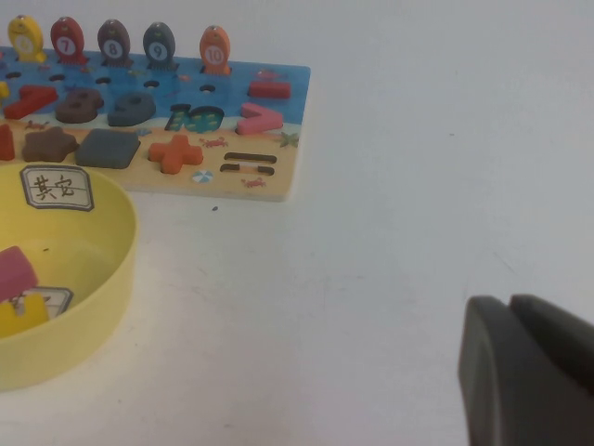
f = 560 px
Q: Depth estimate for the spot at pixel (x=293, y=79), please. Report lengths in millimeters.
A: Around 480 mm
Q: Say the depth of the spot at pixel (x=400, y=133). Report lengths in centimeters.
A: Around 43 cm
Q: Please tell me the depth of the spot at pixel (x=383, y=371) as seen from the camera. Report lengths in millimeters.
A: Around 264 mm
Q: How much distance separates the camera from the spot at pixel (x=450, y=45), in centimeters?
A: Around 53 cm
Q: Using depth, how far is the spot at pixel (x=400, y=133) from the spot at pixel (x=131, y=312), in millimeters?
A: Around 242 mm
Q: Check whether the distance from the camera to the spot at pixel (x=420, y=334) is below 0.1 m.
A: No
